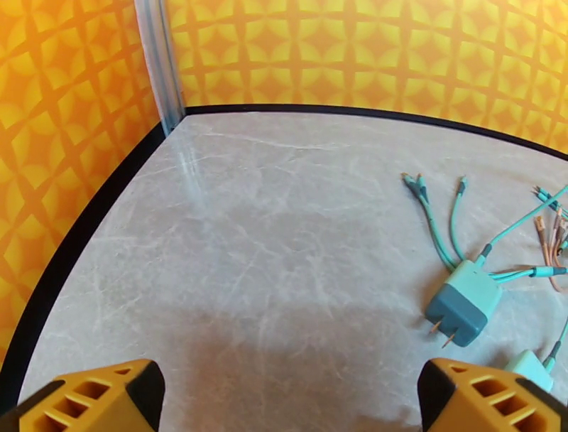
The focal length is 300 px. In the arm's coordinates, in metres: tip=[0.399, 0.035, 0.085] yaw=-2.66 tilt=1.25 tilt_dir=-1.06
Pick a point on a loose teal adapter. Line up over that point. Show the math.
Loose teal adapter: at (463, 310)
Going straight down, the gripper lands at: (297, 409)
Gap right in the picture ≈ 0.102 m
Gap up in the picture ≈ 0.042 m
Picture right, in the arm's axes = (cos(yaw), sin(yaw)) = (cos(-2.66), sin(-2.66)) = (-0.886, -0.463)
Picture up, in the arm's axes = (-sin(yaw), cos(yaw)) = (0.463, -0.886)
Move = gap right × picture right + gap up × picture up = 0.102 × (-0.886, -0.463) + 0.042 × (0.463, -0.886) = (-0.071, -0.084) m
Target = tip + move = (0.399, 0.035) + (-0.071, -0.084) = (0.328, -0.049) m
Distance to move = √((-0.071)² + (-0.084)²) = 0.110 m
Lined up to begin with (within 0.02 m)? 0.110 ≥ 0.02, so no
